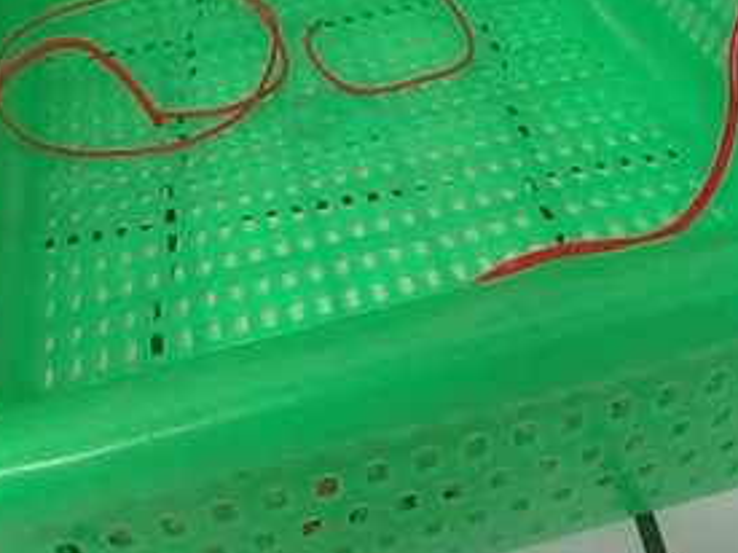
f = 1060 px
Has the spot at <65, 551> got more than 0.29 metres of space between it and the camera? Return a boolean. False
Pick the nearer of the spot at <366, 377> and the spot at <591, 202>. The spot at <366, 377>
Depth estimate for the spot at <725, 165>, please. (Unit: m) 0.270 metres
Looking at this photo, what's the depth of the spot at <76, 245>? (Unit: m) 0.282 metres
